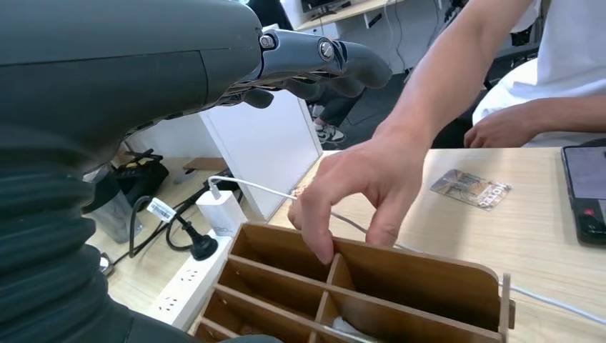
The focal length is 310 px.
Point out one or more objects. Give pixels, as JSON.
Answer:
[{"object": "phone", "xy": [585, 192]}, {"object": "ID card", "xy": [472, 189]}]

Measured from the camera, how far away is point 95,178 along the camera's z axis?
52.2 cm
